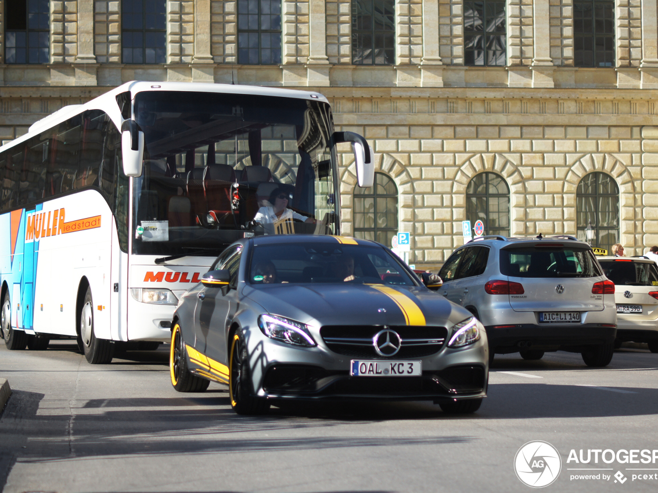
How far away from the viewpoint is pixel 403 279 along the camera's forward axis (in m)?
9.38

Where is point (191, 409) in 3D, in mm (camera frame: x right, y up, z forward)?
(-1189, -1407, 9197)

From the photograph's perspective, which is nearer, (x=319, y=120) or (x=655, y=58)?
(x=319, y=120)

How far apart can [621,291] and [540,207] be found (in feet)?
62.2

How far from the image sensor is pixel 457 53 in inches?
1437

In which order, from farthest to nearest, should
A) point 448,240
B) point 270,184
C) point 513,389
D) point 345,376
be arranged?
point 448,240
point 270,184
point 513,389
point 345,376

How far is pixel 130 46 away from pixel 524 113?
13.5 m

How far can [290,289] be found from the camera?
28.3 ft

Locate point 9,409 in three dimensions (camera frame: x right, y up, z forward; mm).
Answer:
(-2733, -1399, 9103)

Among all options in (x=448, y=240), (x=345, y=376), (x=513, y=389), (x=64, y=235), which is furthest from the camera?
(x=448, y=240)

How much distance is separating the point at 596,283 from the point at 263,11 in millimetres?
24575

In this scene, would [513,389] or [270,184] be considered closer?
[513,389]

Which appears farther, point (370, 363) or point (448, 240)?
point (448, 240)

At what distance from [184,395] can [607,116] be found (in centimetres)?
2929

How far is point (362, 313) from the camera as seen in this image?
26.2 ft

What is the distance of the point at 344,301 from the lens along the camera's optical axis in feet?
26.9

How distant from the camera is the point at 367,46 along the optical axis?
36.3 metres

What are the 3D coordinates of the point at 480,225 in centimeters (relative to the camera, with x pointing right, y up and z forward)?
(448, 61, 3154)

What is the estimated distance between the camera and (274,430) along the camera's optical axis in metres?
7.71

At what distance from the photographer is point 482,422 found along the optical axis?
26.7 ft

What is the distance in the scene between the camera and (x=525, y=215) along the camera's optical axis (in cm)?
3657

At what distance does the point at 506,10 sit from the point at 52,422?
31294 mm

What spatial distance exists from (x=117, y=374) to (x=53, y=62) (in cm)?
2431
